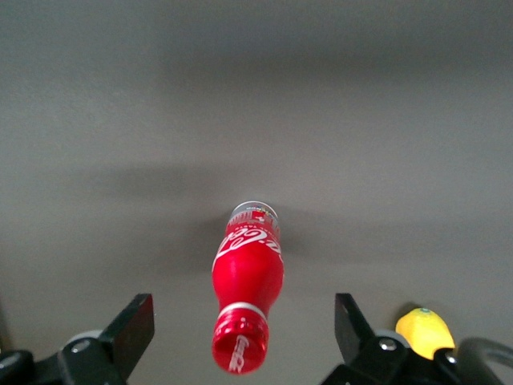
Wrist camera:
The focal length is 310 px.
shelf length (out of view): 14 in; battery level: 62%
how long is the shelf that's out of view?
14 in
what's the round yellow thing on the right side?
it looks like a lemon, maybe a toy one.
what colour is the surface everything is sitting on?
the surface is grey.
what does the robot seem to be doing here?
it seems to be lining up its open gripper to pick something up from the surface.
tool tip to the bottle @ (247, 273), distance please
2.7 cm
